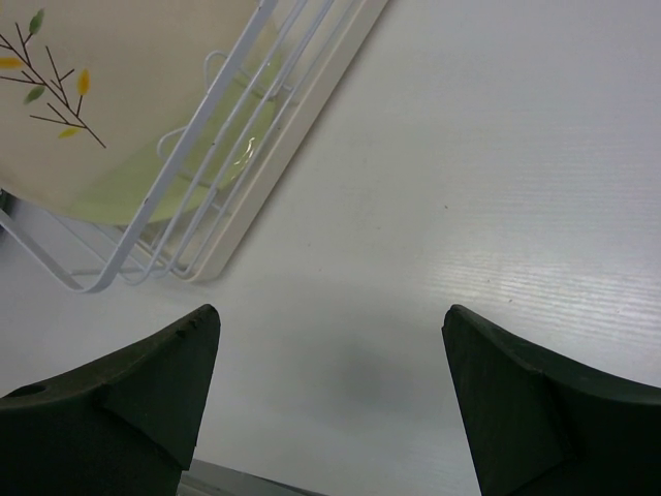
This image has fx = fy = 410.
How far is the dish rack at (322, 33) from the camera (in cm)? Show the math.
Real size ≈ 30.3 cm
Edges: (61, 282), (368, 32)
Size in the image = √((368 − 61)² + (282 − 32)²) = 396 px
Distance = focal length × real size / size in the image = 410 × 30.3 / 396 = 31.4 cm
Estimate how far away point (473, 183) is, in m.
0.312
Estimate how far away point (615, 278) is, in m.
0.275
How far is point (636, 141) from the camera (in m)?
0.281
